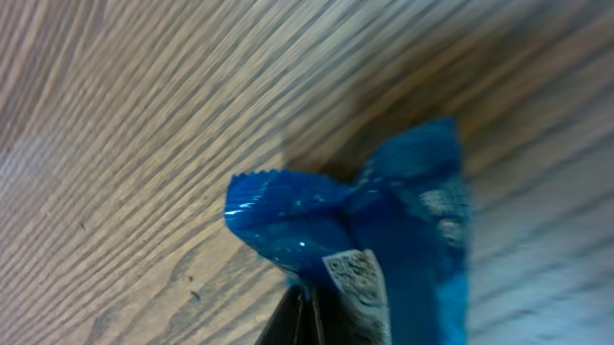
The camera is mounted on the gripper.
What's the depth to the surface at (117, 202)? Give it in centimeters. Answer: That's 14.6 cm.
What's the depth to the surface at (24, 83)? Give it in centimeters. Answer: That's 14.4 cm.
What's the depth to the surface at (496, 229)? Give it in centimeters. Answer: That's 9.7 cm.
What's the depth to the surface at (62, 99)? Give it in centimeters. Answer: That's 13.9 cm.
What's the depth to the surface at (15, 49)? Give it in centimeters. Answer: That's 14.0 cm.
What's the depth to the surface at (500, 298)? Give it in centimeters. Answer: That's 10.3 cm.
